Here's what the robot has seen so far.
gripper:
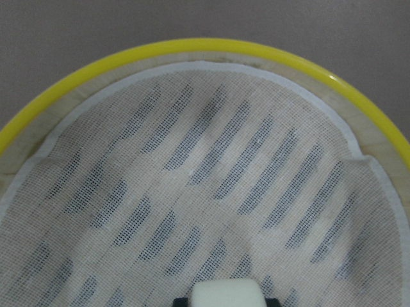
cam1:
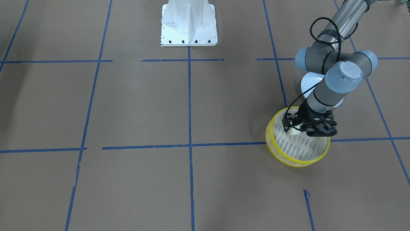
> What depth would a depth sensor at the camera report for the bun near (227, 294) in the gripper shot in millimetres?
Approx. 139 mm.
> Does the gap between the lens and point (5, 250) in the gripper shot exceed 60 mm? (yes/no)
Yes.
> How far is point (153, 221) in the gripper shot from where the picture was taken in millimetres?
Approx. 160 mm.
